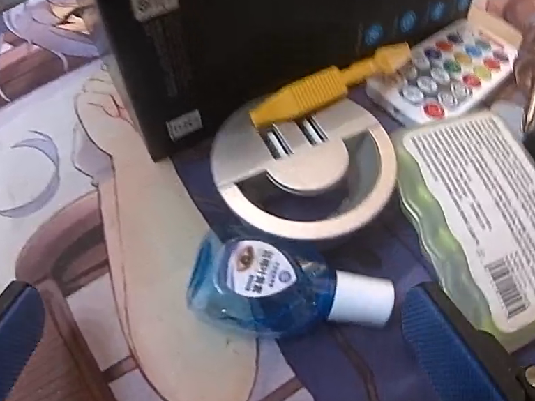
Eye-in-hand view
> With the gripper opened to 4 centimetres, will the small blue bottle fit between the fingers? Yes or no?
yes
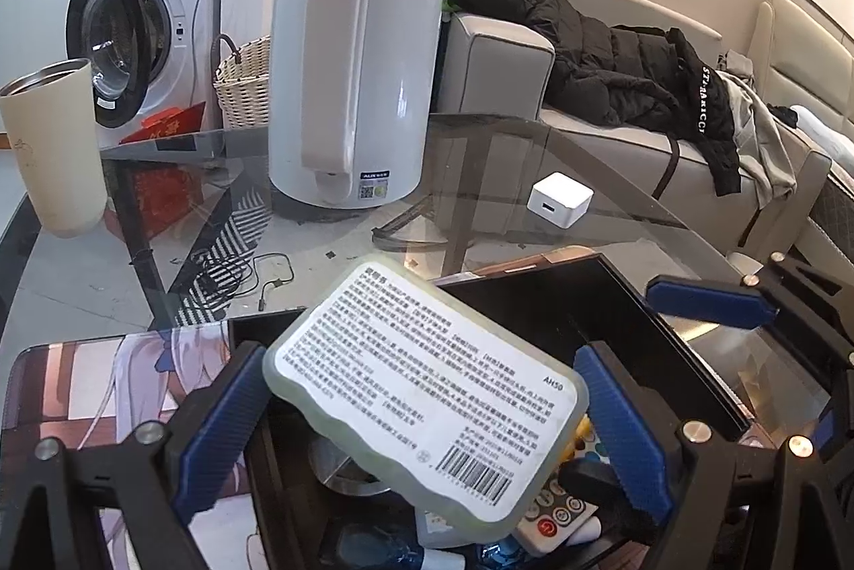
> With the gripper opened to 3 centimetres, will the white charger cube fit between the fingers? Yes or no?
no
